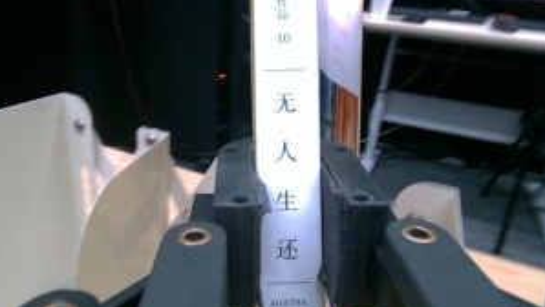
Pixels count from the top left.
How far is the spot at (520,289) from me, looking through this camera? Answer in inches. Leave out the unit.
14.9
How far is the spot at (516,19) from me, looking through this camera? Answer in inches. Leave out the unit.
59.2
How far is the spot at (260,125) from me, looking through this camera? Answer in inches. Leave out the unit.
3.4
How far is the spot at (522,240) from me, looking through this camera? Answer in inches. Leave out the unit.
62.6
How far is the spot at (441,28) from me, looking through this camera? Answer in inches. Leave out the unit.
54.3
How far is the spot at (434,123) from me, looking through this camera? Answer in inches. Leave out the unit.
71.7
